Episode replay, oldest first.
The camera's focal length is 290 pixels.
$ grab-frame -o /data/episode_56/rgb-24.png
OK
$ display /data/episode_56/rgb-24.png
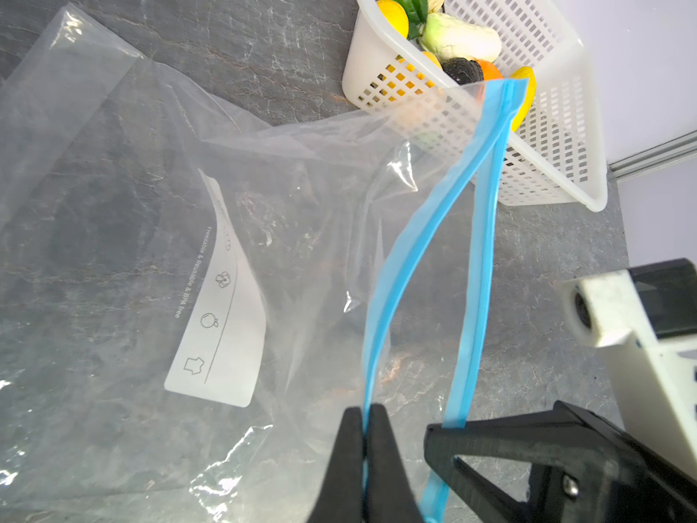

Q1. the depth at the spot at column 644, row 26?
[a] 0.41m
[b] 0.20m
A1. a

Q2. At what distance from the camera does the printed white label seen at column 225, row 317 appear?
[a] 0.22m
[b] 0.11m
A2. a

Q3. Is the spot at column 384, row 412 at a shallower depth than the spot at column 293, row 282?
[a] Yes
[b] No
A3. a

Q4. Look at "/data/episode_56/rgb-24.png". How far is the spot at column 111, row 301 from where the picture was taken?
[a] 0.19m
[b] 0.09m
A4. a

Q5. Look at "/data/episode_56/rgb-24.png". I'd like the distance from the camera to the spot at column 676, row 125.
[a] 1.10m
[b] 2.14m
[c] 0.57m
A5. c

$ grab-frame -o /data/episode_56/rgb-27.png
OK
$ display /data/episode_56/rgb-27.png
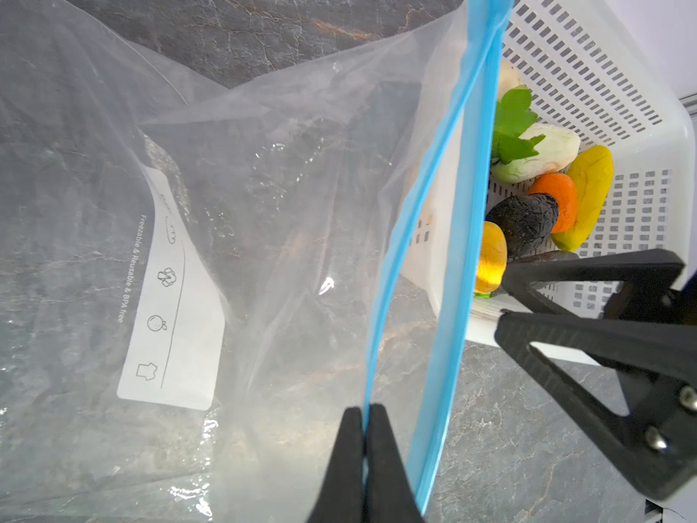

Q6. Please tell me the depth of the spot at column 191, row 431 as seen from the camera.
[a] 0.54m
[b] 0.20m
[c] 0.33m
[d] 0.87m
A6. b

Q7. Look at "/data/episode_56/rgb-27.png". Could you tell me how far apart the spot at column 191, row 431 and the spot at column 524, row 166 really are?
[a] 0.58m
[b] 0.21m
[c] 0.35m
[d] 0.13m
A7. c

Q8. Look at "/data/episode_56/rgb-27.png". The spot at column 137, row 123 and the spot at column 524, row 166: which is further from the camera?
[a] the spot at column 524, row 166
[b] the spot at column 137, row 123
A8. a

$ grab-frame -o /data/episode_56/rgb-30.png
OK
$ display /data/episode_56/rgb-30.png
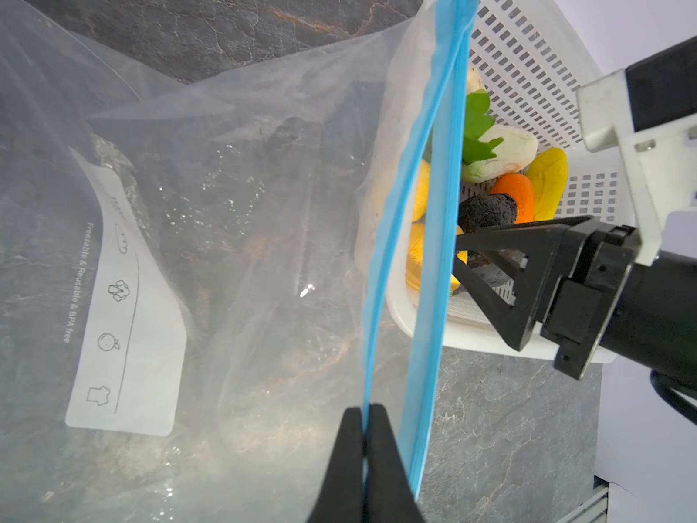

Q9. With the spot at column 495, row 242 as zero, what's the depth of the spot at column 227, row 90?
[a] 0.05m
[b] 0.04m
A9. b

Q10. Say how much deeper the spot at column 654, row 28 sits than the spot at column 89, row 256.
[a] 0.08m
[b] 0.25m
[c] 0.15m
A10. b

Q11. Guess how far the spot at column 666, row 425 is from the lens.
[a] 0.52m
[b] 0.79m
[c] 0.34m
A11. a

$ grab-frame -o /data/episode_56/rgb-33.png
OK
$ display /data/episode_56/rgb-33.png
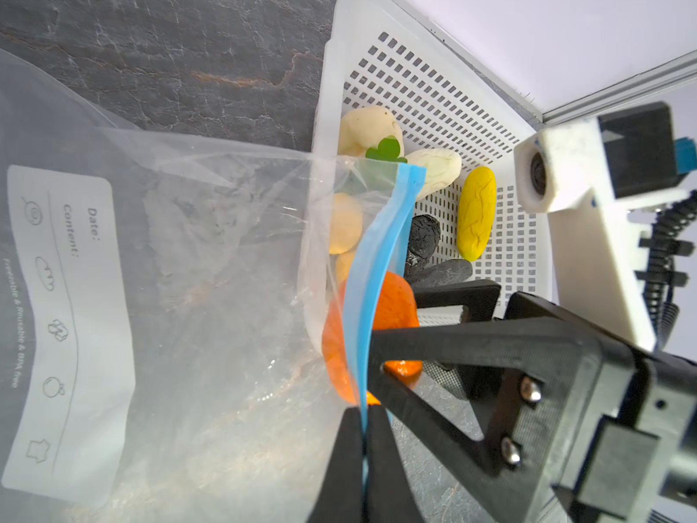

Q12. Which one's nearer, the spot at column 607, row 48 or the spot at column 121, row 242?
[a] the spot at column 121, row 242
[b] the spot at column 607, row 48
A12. a

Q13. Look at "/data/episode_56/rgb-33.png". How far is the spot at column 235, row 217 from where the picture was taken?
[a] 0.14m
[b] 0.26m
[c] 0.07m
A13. b

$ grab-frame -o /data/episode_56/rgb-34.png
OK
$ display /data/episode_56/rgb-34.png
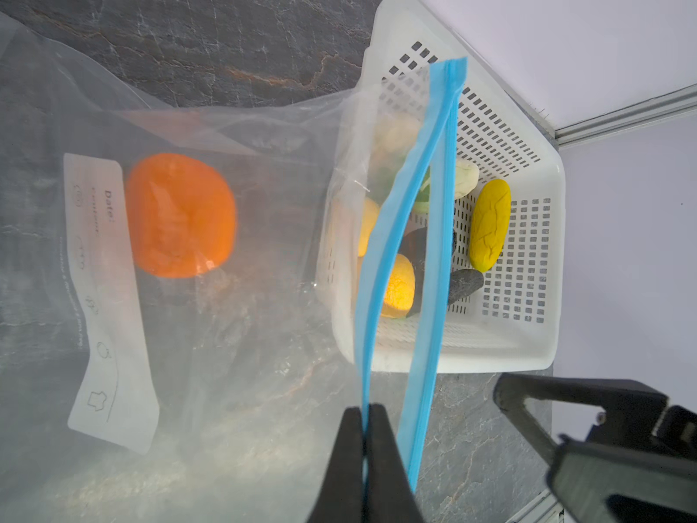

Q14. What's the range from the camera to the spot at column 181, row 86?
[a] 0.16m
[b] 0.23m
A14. b

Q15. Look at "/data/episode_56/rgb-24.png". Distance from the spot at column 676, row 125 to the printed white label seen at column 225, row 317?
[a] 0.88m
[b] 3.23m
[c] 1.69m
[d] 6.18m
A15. a

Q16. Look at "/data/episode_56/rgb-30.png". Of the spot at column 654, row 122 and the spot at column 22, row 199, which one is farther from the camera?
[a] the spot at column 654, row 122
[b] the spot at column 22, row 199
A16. b

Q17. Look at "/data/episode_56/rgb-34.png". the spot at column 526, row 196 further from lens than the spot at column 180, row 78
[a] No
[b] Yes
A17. b

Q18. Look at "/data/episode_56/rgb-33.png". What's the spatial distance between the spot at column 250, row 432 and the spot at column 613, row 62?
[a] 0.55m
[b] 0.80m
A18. b

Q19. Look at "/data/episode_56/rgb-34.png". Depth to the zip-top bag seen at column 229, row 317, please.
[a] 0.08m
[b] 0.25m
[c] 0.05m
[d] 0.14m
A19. b

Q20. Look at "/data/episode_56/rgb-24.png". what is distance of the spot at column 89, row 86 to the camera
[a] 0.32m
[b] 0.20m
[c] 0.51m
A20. b

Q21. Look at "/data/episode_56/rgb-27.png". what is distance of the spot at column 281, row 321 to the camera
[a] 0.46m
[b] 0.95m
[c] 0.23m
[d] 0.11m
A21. c

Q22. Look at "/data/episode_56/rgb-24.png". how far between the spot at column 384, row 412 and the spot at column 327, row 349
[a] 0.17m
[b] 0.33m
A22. a

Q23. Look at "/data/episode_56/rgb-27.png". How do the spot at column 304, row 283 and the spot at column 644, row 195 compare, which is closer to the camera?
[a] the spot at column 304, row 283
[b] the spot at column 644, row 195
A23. a

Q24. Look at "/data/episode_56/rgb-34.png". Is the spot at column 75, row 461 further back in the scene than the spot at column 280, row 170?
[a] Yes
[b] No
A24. b

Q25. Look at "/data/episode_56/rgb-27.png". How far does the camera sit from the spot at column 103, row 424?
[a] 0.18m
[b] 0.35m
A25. a

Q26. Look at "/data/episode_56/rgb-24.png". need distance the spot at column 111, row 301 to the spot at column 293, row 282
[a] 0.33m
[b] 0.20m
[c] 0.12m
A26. c

